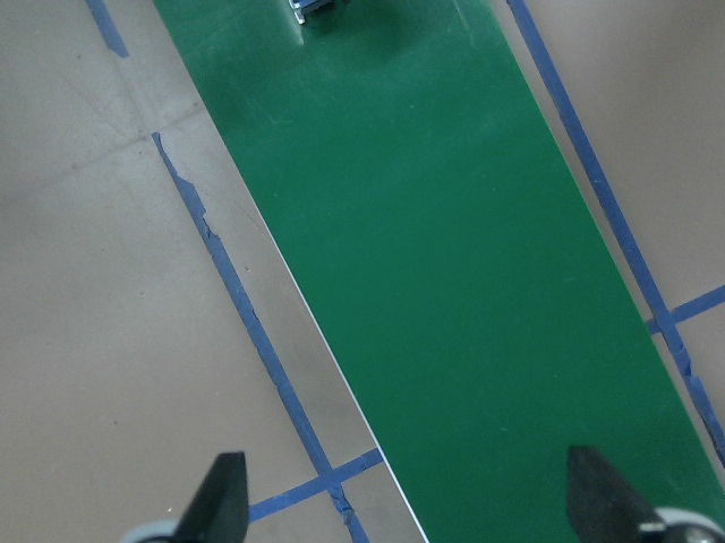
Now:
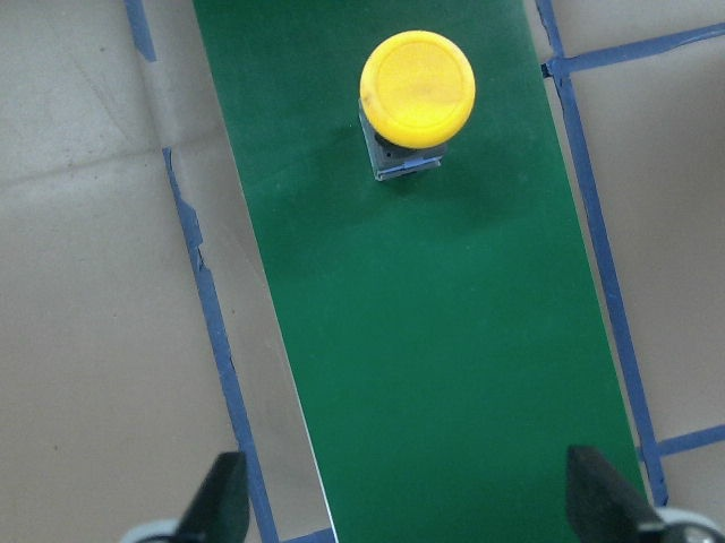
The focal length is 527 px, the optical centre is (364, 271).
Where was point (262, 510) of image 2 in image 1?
[311, 444]
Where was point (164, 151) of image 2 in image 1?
[153, 135]
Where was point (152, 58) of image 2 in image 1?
[124, 53]
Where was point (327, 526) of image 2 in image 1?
[374, 447]
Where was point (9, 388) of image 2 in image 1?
[64, 378]
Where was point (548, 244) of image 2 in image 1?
[513, 132]
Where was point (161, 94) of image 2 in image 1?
[140, 84]
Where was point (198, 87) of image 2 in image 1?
[171, 71]
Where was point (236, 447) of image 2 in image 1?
[275, 391]
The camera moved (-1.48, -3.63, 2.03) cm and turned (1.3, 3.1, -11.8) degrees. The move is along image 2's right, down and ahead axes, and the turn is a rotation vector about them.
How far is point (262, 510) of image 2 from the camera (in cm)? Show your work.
Same point in image 1: (311, 444)
Lens distortion: small
Corrected for the turn = (311, 444) rotated by (-1.3, -3.1, 11.8) degrees = (246, 441)
Parallax in y = 441 − 510 = -69 px
Pixels from centre = 441 − 271 = 170 px
Depth = (focal length × move down − pixels from centre × move ahead) / parallax = (527 × (-3.63) − 170 × 2.03) / (-69) = (-1913.01 − 345.1) / (-69) = -2258.11 / (-69) = 32.7 cm
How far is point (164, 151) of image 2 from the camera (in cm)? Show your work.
Same point in image 1: (153, 135)
Lens distortion: small
Corrected for the turn = (153, 135) rotated by (-1.3, -3.1, 11.8) degrees = (153, 101)
Parallax in y = 101 − 151 = -50 px
Pixels from centre = 101 − 271 = -170 px
Depth = (focal length × move down − pixels from centre × move ahead) / parallax = (527 × (-3.63) − (-170) × 2.03) / (-50) = (-1913.01 − (-345.1)) / (-50) = -1567.91 / (-50) = 31.4 cm
